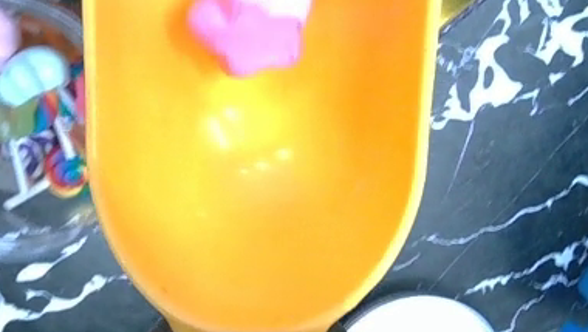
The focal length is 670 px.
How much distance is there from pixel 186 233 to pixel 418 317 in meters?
0.20

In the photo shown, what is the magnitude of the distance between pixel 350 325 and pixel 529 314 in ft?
0.29

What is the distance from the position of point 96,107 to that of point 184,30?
26 mm

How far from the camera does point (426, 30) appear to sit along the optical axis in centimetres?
11.5

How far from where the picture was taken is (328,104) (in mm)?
134

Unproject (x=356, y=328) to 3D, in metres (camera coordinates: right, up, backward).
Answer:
(0.028, -0.073, -0.299)

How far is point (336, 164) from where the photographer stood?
0.13 m

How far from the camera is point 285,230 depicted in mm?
129

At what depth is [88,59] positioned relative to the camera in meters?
0.11

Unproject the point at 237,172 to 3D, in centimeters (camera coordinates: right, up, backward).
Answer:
(-1.2, -0.1, -13.7)

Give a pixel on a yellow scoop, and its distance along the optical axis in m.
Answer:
(251, 74), 0.138 m

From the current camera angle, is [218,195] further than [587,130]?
No

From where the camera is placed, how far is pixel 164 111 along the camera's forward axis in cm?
13.0

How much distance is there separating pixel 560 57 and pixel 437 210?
80mm

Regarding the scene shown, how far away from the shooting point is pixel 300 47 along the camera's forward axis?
0.13 metres

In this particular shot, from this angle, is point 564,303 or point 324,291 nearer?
point 324,291

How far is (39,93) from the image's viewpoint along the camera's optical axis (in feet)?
0.71

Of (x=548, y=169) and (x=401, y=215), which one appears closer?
(x=401, y=215)
